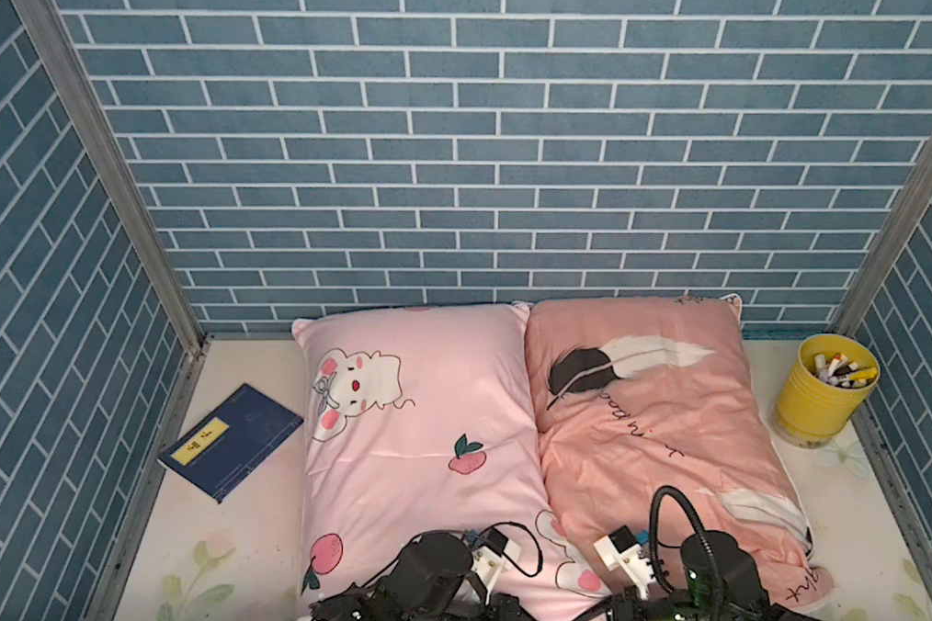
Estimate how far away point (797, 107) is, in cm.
94.1
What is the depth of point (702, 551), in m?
0.631
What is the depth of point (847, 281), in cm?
118.6
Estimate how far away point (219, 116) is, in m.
0.947
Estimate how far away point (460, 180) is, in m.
1.027
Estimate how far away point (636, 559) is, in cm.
77.7
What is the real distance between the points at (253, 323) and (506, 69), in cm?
65.7
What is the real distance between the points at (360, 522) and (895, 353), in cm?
89.8
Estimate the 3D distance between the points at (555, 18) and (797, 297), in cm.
65.7
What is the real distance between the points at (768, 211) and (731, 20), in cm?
31.6
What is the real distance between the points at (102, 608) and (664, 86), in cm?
106.5
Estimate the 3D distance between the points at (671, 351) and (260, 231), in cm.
69.4
